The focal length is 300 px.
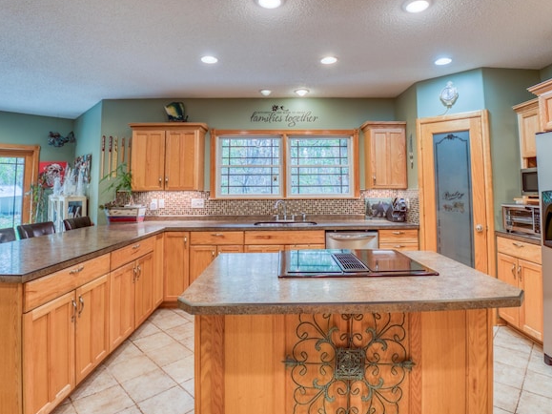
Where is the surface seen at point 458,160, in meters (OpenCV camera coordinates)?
(2.00, -0.51, 3.26)

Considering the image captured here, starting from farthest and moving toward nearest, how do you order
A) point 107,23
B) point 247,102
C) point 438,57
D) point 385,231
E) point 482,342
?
point 247,102 → point 385,231 → point 438,57 → point 107,23 → point 482,342

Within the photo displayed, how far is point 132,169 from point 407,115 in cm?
357

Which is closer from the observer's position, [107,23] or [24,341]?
[24,341]

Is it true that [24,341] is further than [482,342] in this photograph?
Yes

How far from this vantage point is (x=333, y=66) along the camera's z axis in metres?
3.14

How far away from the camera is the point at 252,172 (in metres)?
4.30

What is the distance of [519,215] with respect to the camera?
279 centimetres

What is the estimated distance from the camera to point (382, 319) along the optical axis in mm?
1306

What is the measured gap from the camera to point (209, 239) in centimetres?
350

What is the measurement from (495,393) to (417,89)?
307cm

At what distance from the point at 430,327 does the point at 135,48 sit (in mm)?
3147

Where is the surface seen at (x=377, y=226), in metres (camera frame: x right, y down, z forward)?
(1.16, 0.22, 3.46)

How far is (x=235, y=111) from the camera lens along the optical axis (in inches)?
165

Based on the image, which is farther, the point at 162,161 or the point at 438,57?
the point at 162,161

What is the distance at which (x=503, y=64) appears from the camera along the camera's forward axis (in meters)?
3.01

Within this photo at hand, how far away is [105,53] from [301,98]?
236cm

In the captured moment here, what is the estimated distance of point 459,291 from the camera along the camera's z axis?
1164 mm

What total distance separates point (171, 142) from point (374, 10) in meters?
2.78

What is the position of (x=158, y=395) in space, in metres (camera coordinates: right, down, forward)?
(-0.78, 1.25, 2.07)

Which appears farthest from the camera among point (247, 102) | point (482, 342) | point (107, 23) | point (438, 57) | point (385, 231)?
point (247, 102)

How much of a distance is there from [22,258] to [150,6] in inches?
73.9

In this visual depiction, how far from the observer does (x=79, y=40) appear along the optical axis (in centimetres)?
264
